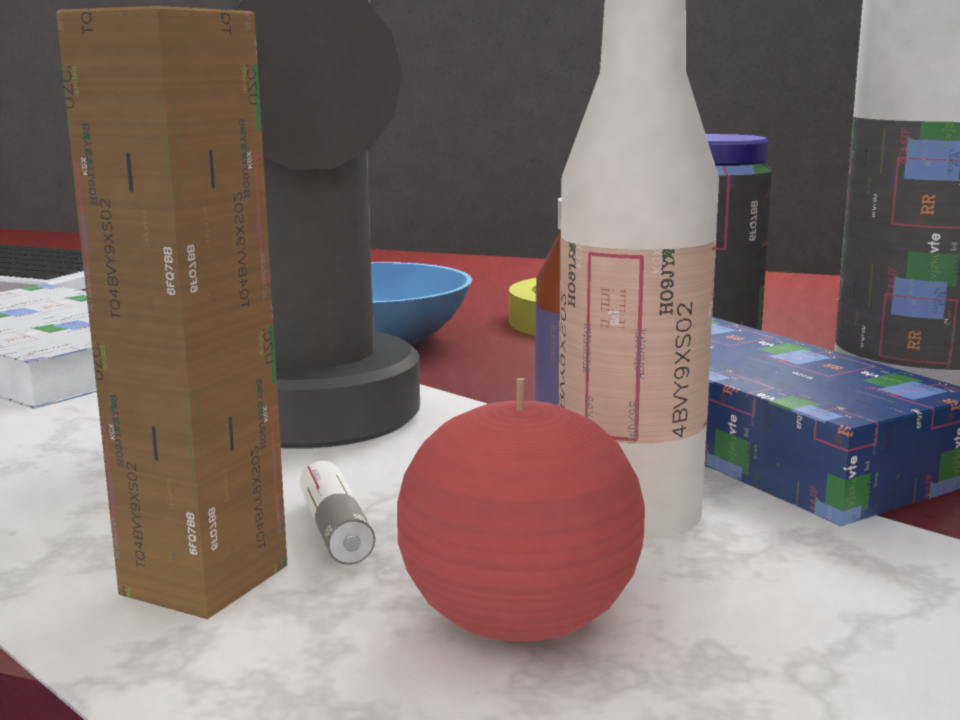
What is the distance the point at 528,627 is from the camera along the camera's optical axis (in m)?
0.328

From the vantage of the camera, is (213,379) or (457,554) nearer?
(457,554)

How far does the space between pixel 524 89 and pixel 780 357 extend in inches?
21.37

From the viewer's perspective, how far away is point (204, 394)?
1.155ft

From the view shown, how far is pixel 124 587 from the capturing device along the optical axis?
38.2 cm

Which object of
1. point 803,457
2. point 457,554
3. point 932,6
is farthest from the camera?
point 932,6

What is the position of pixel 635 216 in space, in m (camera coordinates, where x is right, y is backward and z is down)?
(0.056, -0.393, -0.052)

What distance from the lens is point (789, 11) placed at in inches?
35.60

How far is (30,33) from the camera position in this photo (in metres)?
1.172

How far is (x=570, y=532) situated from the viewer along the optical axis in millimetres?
317

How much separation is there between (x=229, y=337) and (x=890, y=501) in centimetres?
27.6

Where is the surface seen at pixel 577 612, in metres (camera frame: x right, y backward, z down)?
(0.029, -0.327, 0.076)

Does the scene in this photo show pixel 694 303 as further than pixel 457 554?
Yes

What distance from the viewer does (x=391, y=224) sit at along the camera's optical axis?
108.0cm

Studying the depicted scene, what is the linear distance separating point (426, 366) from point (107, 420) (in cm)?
32.3

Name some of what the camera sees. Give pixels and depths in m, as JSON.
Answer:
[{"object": "box", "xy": [827, 426], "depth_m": 0.434}]

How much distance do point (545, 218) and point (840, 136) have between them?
27.1cm

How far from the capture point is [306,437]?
52.4cm
